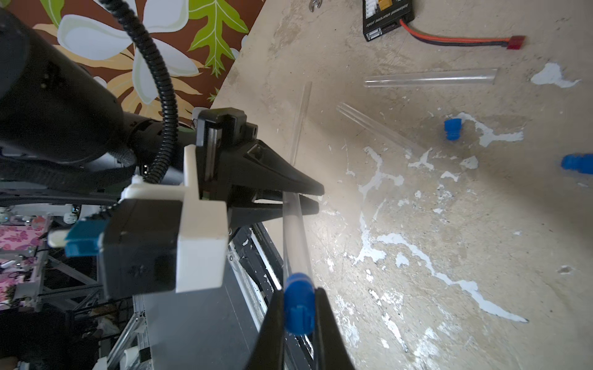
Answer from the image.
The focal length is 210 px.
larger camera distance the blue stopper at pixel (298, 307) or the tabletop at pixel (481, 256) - The tabletop.
